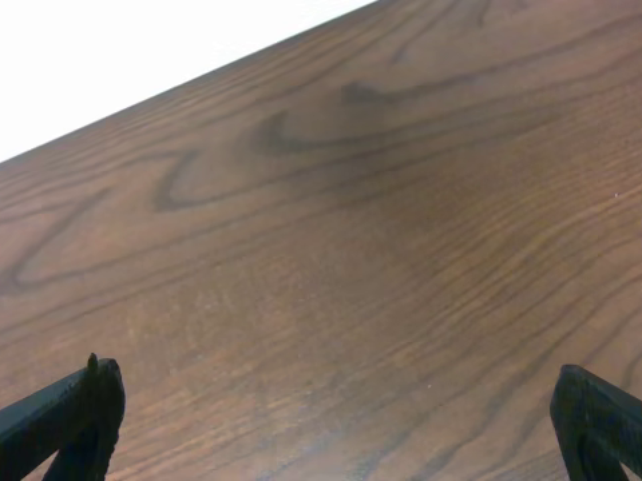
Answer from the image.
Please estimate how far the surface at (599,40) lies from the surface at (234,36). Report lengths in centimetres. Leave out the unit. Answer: 28.9
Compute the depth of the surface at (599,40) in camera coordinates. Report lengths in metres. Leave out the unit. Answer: 0.320
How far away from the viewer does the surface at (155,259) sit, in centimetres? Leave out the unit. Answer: 32.5
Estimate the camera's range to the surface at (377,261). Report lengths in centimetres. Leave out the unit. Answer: 29.9
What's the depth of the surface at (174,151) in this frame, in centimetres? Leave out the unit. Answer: 34.8
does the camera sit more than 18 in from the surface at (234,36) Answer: No.
